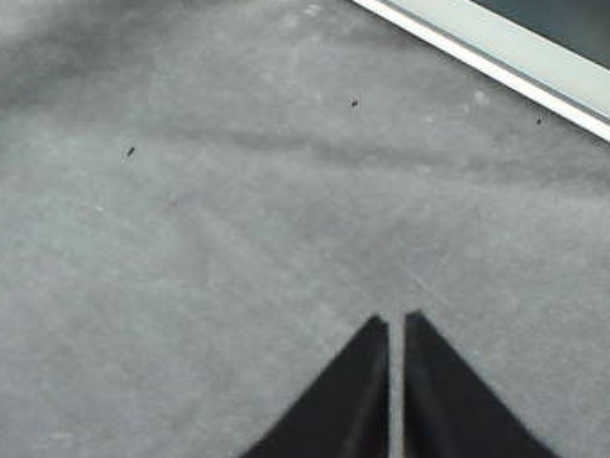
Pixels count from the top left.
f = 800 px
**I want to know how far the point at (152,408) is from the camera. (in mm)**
380 mm

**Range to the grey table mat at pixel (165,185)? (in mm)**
445 mm

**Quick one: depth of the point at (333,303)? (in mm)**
386 mm

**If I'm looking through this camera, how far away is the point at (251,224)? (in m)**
0.420 m

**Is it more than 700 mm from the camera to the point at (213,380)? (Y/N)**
N

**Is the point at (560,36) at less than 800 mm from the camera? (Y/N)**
Y

